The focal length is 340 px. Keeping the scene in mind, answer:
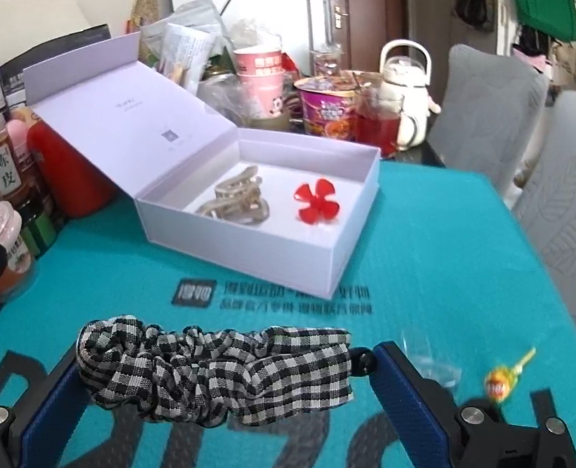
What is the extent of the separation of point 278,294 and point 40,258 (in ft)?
1.027

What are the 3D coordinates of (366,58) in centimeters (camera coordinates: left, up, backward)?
(-97.9, 202.6, -349.9)

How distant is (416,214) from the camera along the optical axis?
40.1cm

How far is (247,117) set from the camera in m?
0.543

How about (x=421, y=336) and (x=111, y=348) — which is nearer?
(x=111, y=348)

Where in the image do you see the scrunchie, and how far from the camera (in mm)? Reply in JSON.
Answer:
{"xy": [216, 367], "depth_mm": 92}

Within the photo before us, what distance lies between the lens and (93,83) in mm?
400

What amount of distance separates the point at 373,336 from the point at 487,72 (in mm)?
840

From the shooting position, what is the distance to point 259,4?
91.0 centimetres

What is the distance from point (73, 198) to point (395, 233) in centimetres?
42.5

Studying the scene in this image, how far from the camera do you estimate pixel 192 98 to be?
18.87 inches

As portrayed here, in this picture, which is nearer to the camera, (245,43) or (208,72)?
(208,72)

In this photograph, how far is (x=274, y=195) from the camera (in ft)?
1.425

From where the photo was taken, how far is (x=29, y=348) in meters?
0.239

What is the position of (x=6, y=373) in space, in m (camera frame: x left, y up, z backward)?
(0.256, -0.130, -0.212)

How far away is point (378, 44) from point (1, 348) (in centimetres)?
413.8

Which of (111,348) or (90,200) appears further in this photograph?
(90,200)

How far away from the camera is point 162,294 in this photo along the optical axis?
0.999ft
